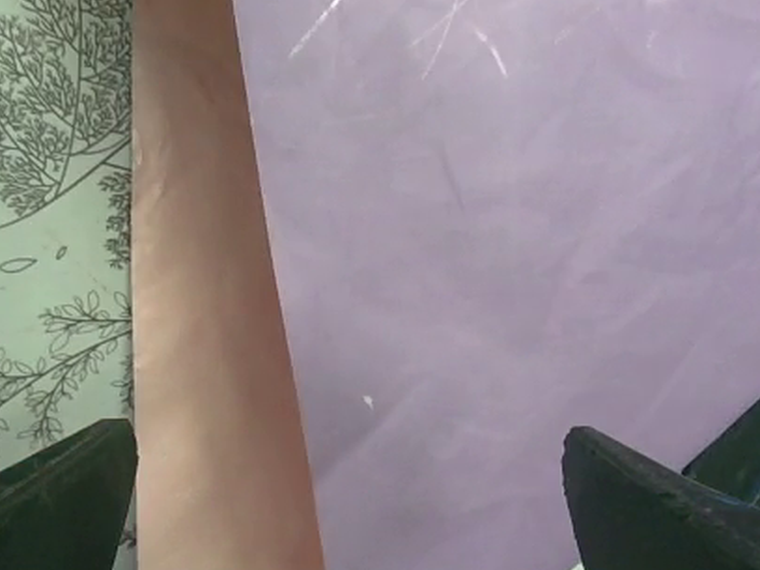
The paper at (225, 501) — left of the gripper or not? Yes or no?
Yes
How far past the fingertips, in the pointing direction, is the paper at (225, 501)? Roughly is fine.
Approximately 31 mm.
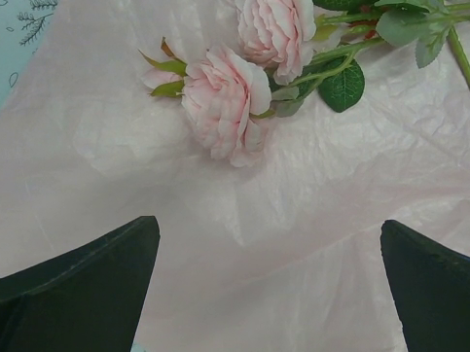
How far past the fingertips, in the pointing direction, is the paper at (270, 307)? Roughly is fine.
Approximately 35 mm.
